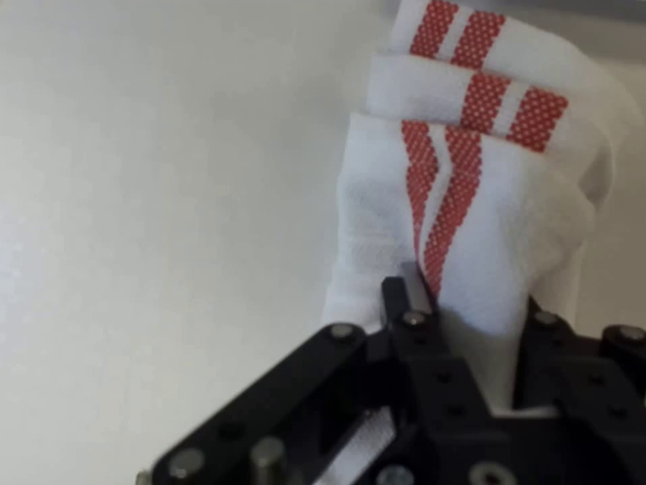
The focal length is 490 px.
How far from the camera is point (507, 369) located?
0.436 feet

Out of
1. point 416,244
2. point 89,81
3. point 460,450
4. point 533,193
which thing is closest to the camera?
point 460,450

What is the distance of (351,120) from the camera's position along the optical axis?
16.7 centimetres

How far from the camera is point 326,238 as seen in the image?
19.1 centimetres

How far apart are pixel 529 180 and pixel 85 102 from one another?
180 mm

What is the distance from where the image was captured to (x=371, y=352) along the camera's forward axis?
0.121m

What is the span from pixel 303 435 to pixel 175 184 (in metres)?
0.138

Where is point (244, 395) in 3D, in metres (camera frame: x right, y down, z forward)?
(-0.015, 0.030, 0.098)

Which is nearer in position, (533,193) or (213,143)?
(533,193)

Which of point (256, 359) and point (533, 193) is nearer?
point (533, 193)

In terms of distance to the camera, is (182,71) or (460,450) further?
(182,71)

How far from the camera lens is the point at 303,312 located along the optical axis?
196mm

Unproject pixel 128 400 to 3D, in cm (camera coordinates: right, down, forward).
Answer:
(-8.3, 6.8, 21.9)

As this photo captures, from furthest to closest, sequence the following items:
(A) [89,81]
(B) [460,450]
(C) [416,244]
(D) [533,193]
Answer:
(A) [89,81] > (C) [416,244] > (D) [533,193] > (B) [460,450]

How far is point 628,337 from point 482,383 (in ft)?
0.126

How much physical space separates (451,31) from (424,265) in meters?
0.075

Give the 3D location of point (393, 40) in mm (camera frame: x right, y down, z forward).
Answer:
(24, -67, 164)

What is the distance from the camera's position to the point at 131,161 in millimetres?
211

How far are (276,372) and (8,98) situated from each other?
0.192 meters

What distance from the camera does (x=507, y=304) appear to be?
12.8 centimetres

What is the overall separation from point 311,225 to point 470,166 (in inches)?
2.84

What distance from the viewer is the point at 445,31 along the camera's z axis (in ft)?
0.507

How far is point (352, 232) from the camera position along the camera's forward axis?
0.172 m
